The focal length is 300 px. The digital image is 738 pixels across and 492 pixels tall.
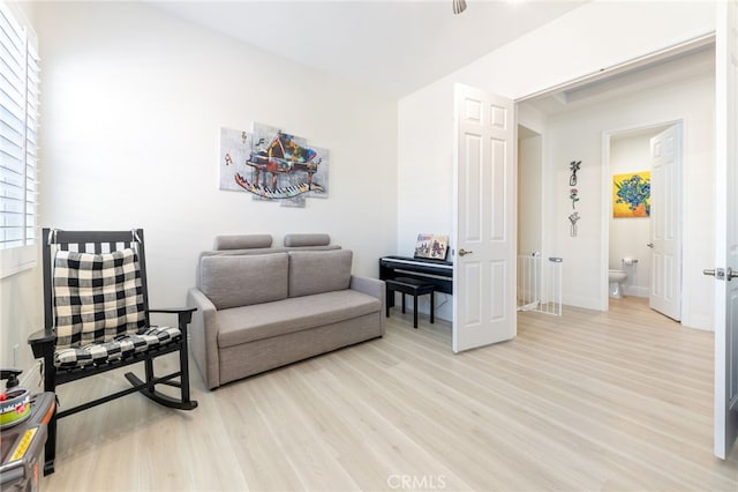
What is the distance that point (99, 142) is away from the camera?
2.37 metres

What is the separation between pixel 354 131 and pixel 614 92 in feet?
10.8

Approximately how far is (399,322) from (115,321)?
2.69 metres

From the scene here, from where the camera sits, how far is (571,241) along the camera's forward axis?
4391 mm

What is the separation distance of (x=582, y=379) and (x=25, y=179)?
13.3ft

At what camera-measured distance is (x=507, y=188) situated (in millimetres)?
3006

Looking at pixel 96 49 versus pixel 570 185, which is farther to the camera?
pixel 570 185

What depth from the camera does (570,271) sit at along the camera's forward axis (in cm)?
438

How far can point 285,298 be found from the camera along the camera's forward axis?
301 cm

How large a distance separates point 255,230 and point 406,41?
8.02ft

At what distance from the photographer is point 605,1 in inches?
92.8

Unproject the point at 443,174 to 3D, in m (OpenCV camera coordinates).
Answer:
(0.93, -0.89, 3.77)

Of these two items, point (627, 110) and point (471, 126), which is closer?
point (471, 126)

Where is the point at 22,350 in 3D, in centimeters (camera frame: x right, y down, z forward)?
(-223, 67, 193)

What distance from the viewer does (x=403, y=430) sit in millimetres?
1698

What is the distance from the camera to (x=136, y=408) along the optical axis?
1902 millimetres

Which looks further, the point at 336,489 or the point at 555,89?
the point at 555,89

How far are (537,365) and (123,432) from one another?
2.87 metres

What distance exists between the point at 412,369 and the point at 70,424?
7.20ft

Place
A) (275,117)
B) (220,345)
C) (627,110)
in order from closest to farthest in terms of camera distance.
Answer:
(220,345) < (275,117) < (627,110)

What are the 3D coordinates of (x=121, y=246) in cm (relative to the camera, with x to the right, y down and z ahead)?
(-199, 0, 242)

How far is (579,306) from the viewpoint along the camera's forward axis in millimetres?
4270

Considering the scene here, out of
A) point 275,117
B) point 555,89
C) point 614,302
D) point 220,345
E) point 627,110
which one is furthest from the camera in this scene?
point 614,302
